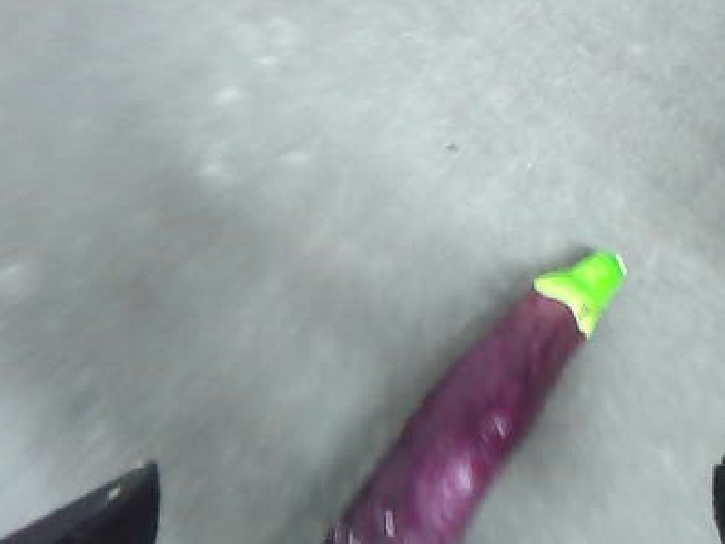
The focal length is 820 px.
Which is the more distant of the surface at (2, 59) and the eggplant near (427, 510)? The surface at (2, 59) is further away.
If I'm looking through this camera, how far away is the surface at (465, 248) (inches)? Looks like 11.7 inches.
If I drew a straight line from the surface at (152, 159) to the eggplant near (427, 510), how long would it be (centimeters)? I get 17.8 centimeters.
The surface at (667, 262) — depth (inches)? Close to 11.1 inches.
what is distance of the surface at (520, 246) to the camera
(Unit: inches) Its depth is about 11.6 inches.
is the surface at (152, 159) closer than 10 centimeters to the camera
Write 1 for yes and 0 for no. 0
